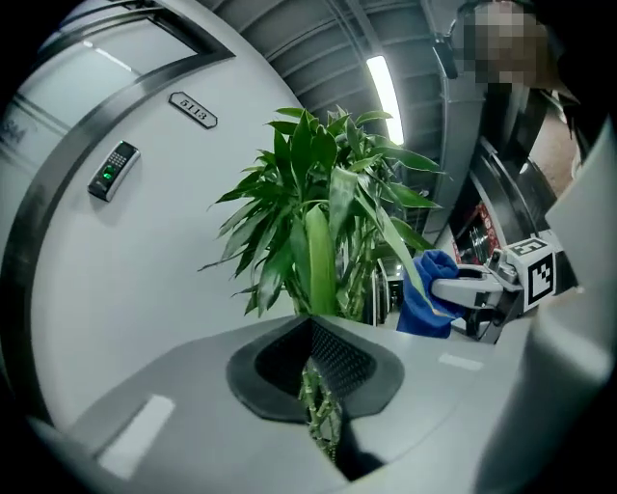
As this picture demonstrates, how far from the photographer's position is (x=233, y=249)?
0.238m

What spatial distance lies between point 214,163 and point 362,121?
580mm

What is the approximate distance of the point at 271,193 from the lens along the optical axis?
1.179 feet

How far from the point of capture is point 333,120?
0.321 metres

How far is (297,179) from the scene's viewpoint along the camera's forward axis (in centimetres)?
37.3

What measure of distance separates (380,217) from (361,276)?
213mm

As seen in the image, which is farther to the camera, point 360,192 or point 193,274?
point 193,274

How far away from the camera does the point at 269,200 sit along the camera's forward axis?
0.324 meters

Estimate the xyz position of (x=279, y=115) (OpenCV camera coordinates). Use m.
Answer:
(-0.243, -1.093, 0.974)

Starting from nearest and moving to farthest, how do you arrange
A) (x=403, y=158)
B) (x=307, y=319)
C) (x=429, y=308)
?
(x=307, y=319) < (x=429, y=308) < (x=403, y=158)

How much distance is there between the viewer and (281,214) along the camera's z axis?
26.6 centimetres

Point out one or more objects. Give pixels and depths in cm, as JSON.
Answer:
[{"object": "leaf", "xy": [319, 260], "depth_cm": 18.1}]

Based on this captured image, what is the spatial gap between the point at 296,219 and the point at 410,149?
282.0cm

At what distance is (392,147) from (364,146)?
0.077 metres

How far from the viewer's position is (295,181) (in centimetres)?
38.6

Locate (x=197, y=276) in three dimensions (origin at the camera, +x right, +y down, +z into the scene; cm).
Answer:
(-36.7, 10.5, 40.9)

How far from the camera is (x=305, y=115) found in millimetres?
191

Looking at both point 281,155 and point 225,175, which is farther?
point 225,175
